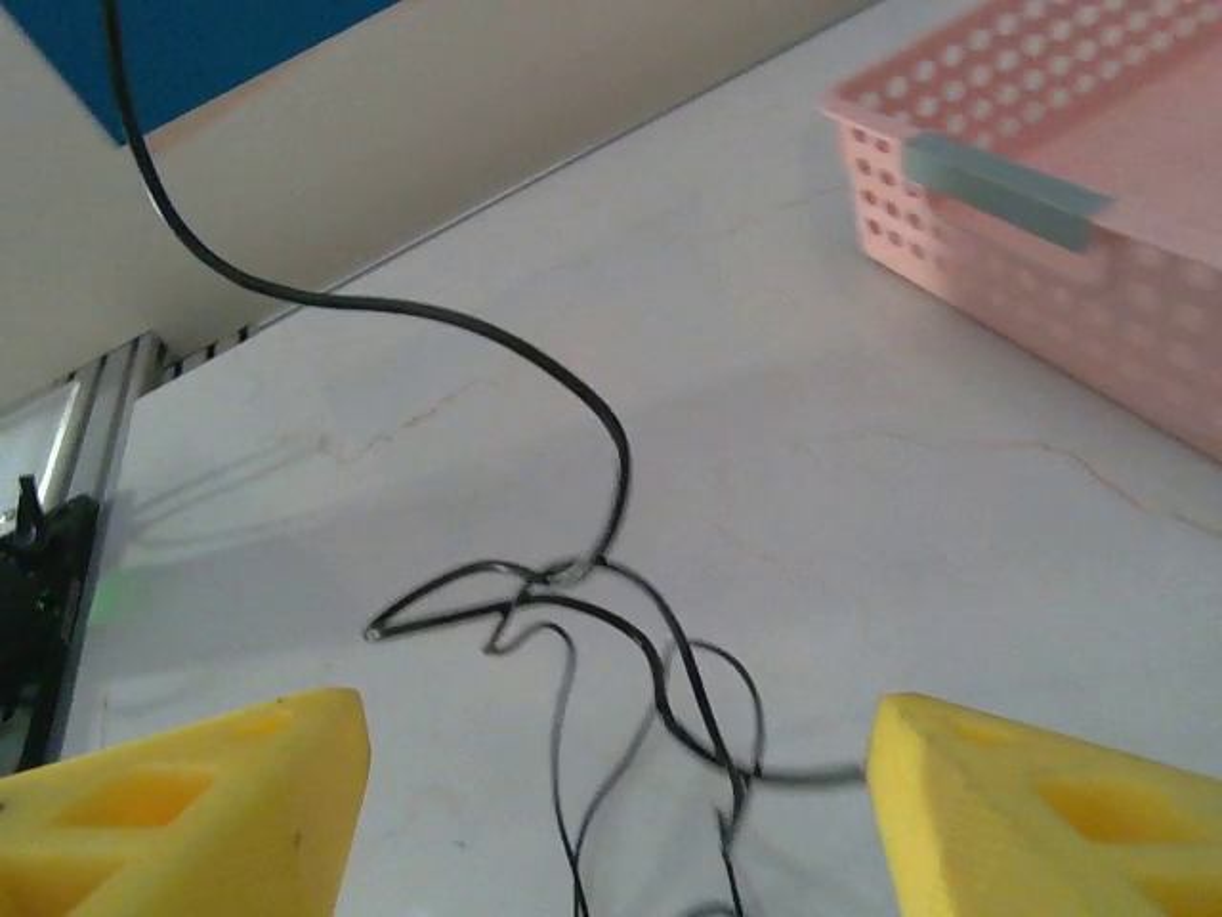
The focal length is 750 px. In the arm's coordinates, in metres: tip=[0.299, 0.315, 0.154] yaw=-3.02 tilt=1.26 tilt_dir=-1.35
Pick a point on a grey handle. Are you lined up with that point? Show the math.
Grey handle: pixel (1054, 209)
Going straight down, the gripper lands: below the image
Gap right in the image ≈ 0.118 m
Gap up in the image ≈ 0.165 m
Image right, in the arm's axes = (cos(yaw), sin(yaw)) = (cos(-3.02), sin(-3.02)) = (-0.993, -0.121)
Image up, in the arm's axes = (-sin(yaw), cos(yaw)) = (0.121, -0.993)
Move = gap right * image right + gap up * image up = 0.118 * (-0.993, -0.121) + 0.165 * (0.121, -0.993) = (-0.097, -0.178) m
New position = tip + move = (0.299, 0.315) + (-0.097, -0.178) = (0.202, 0.137) m
Length of the move = sqrt((-0.097)^2 + (-0.178)^2) = 0.203 m
Lined up (within 0.02 m)? 0.203 >= 0.02, so no
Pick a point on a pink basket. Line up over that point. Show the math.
Pink basket: pixel (1096, 163)
Going straight down, the gripper lands: below the image
Gap right in the image ≈ 0.195 m
Gap up in the image ≈ 0.303 m
Image right, in the arm's axes = (cos(yaw), sin(yaw)) = (cos(-3.02), sin(-3.02)) = (-0.993, -0.121)
Image up, in the arm's axes = (-sin(yaw), cos(yaw)) = (0.121, -0.993)
Move = gap right * image right + gap up * image up = 0.195 * (-0.993, -0.121) + 0.303 * (0.121, -0.993) = (-0.157, -0.324) m
New position = tip + move = (0.299, 0.315) + (-0.157, -0.324) = (0.142, -0.009) m
Length of the move = sqrt((-0.157)^2 + (-0.324)^2) = 0.360 m
Lined up to begin with (within 0.02 m)? 0.360 >= 0.02, so no
